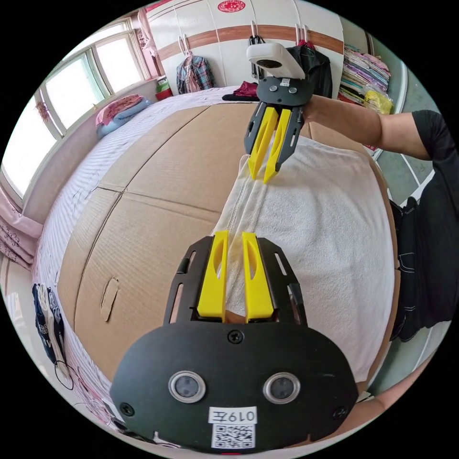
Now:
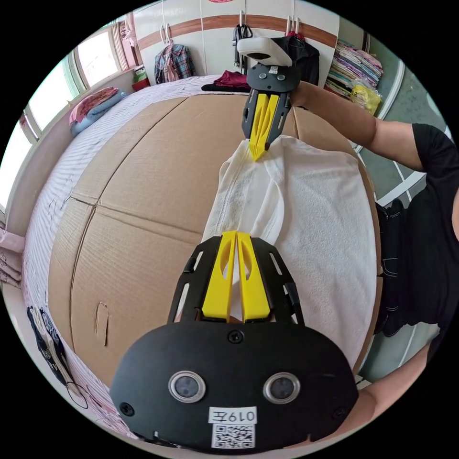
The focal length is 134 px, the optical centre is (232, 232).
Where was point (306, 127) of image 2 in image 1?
[319, 130]
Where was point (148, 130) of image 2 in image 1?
[175, 132]
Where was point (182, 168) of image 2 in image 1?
[206, 161]
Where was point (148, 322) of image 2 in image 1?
[157, 295]
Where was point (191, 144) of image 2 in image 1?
[214, 143]
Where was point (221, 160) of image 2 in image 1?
[240, 154]
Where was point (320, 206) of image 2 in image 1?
[333, 194]
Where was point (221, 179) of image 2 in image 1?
[240, 169]
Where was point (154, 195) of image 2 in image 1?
[179, 183]
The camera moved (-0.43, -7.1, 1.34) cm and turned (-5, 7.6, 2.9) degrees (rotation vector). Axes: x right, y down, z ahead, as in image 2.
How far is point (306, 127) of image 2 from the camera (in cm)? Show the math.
In image 1: (319, 130)
Lens distortion: too large to triangulate
Estimated depth ≈ 44.4 cm
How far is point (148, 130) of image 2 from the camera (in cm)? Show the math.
In image 1: (175, 132)
Lens distortion: too large to triangulate
Estimated depth ≈ 44.8 cm
